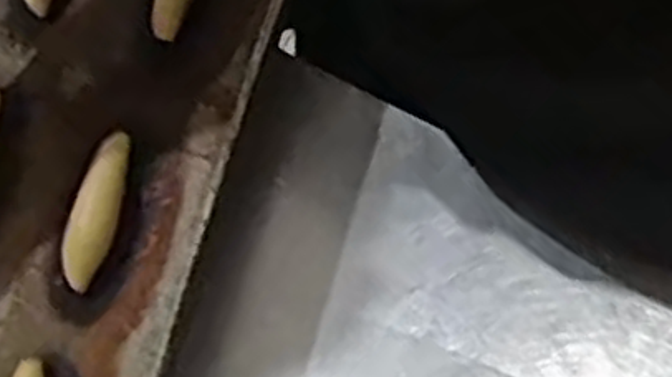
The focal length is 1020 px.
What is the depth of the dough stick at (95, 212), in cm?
44.2
